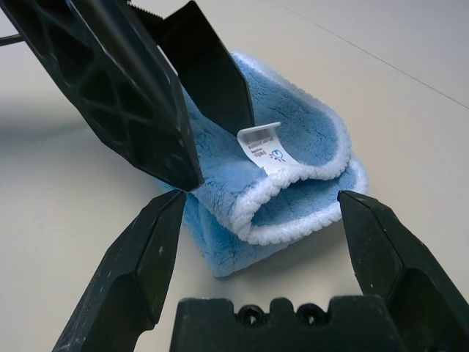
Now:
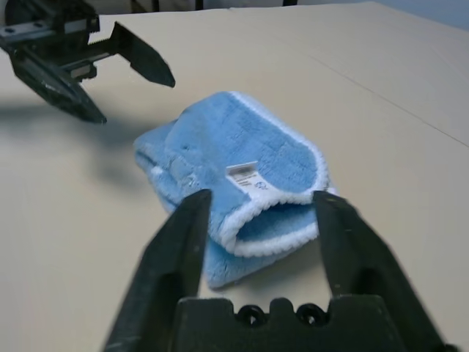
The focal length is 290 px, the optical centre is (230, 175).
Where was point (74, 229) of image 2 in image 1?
[45, 215]
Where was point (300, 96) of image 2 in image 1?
[294, 65]
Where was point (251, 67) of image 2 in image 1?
[242, 33]
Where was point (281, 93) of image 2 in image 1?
[275, 61]
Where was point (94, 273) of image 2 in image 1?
[68, 264]
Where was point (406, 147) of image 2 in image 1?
[408, 118]
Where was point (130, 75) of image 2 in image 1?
hidden
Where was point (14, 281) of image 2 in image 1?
out of view
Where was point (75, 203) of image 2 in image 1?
[45, 185]
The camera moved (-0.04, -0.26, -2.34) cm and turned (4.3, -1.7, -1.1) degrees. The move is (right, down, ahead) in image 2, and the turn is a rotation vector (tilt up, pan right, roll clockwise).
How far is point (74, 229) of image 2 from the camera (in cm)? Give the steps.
Same point in image 1: (45, 215)
Lens distortion: small
Corrected for the turn = (45, 215) rotated by (-4.3, 1.7, 1.1) degrees = (54, 233)
Parallax in x = 54 - 74 = -20 px
Pixels from centre = 54 - 230 = -176 px
Depth = (focal length * move right - pixels from centre * move ahead) / parallax = (290 * (-0.04) - (-176) * (-2.34)) / (-20) = (-11.6 - 411.84) / (-20) = -423.44 / (-20) = 21.2 cm
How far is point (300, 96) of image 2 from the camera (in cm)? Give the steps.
Same point in image 1: (294, 65)
Lens distortion: small
Corrected for the turn = (294, 65) rotated by (-4.3, 1.7, 1.1) degrees = (303, 90)
Parallax in y = 90 - 96 = -6 px, too small to triangulate
Depth: about 39.5 cm
